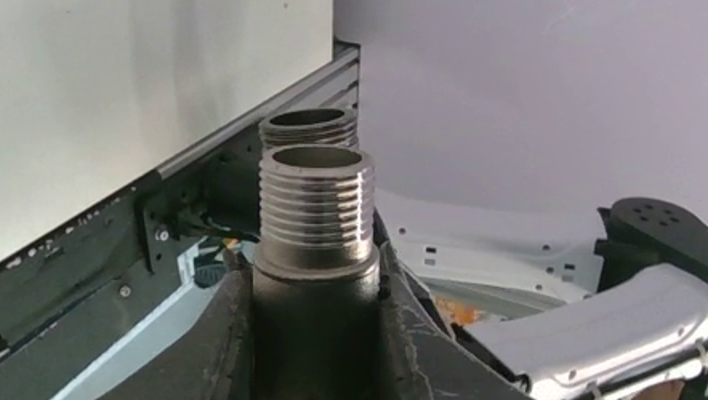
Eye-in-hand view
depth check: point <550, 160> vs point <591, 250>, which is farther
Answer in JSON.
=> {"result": "point <550, 160>"}
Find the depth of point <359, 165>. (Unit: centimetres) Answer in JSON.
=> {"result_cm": 12}
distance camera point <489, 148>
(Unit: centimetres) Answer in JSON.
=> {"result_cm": 84}
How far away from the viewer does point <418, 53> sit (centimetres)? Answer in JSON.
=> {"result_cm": 82}
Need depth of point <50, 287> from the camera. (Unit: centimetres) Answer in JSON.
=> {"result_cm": 47}
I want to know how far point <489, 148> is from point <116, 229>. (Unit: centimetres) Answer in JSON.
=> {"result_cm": 48}
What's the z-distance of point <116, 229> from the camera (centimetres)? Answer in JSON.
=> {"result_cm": 52}
